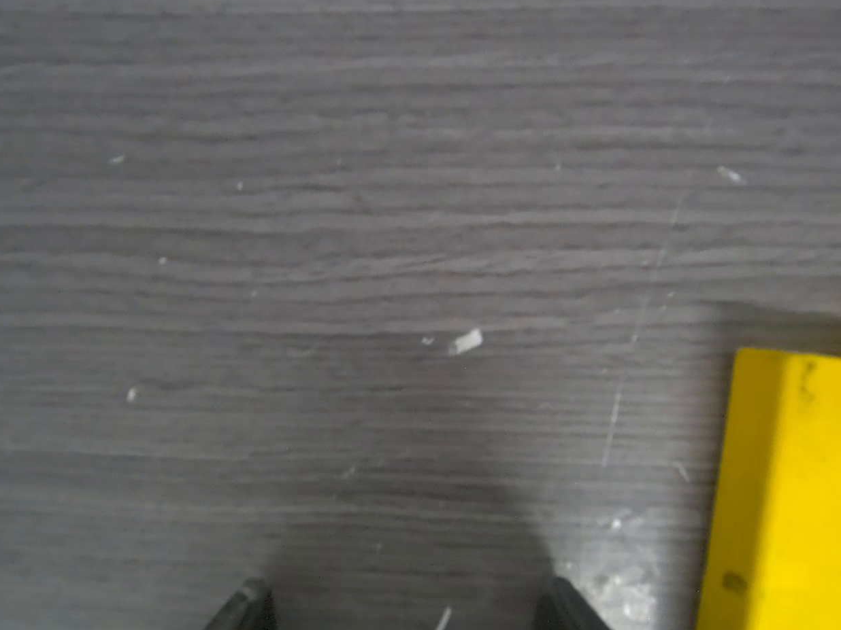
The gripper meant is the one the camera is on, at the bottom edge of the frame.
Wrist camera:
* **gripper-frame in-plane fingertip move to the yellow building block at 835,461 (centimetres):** right 7.5, up 3.8
